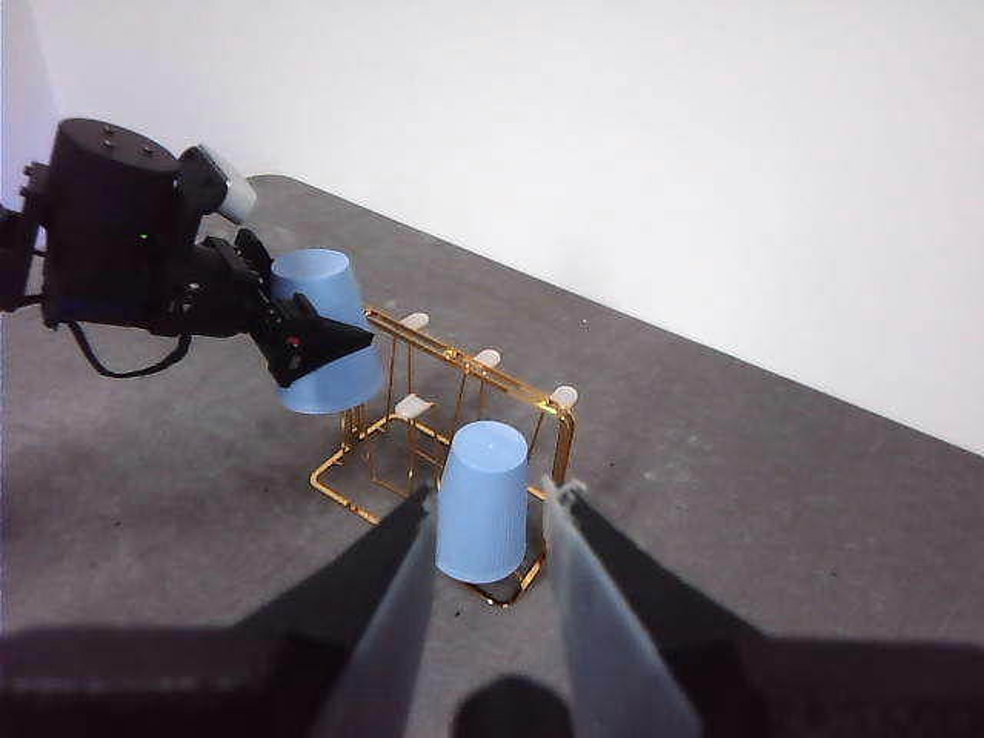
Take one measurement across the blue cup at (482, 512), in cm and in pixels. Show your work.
Physical size ≈ 12.6 cm
Edge pixels: (482, 422), (482, 581)
Size in the image = 581 - 422 = 159 px
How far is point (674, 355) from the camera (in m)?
0.88
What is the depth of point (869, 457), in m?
0.77
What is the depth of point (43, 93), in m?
1.32
